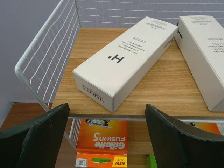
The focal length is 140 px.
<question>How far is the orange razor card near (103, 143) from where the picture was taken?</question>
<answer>It's about 269 millimeters away.</answer>
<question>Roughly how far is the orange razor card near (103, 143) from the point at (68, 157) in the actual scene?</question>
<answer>roughly 309 millimeters</answer>
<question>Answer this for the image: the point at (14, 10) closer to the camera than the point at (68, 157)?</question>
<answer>Yep</answer>
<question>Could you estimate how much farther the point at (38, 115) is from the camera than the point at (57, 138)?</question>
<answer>Around 483 millimeters deeper.</answer>
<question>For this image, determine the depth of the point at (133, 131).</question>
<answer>Depth: 303 millimeters.</answer>
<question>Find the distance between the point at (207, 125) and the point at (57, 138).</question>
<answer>Estimated: 300 millimeters.</answer>
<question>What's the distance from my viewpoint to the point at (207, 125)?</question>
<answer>284 millimeters from the camera.</answer>
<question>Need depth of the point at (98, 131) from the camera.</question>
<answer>It's 285 millimeters away.</answer>
